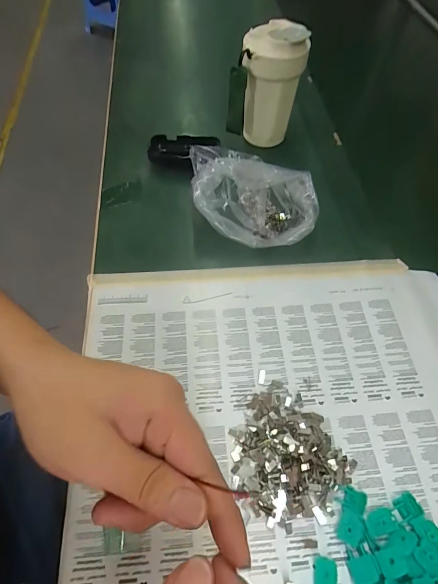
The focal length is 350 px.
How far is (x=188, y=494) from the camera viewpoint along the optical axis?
162 millimetres

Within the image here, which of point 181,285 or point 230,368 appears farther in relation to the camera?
point 181,285

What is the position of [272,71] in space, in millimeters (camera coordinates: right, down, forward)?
(76, -309, 488)

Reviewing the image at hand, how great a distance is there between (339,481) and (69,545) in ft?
0.779

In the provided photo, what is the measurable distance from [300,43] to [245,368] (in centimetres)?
43.0

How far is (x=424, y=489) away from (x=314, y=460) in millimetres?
103

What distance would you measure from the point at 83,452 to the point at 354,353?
31.0cm

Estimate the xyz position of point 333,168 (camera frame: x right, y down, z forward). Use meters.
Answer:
(0.353, -0.378, 1.068)

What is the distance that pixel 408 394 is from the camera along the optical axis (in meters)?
0.363

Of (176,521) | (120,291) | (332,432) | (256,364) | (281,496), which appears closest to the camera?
(176,521)

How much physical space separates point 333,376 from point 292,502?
0.130 metres

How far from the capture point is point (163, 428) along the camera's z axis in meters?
0.170

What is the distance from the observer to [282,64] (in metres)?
0.479

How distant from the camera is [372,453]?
1.094 feet

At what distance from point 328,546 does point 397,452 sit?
0.108 metres

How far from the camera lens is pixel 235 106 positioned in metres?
0.535

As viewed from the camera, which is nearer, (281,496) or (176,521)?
(176,521)

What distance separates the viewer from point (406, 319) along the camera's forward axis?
414mm

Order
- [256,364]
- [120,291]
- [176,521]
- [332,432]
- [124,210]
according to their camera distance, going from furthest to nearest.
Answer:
[124,210] → [120,291] → [256,364] → [332,432] → [176,521]

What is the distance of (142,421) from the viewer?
0.170 m

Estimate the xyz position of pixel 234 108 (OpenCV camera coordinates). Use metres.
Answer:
(0.024, -0.282, 0.535)

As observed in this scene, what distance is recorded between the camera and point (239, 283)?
43.2 centimetres

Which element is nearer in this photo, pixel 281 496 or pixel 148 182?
pixel 281 496
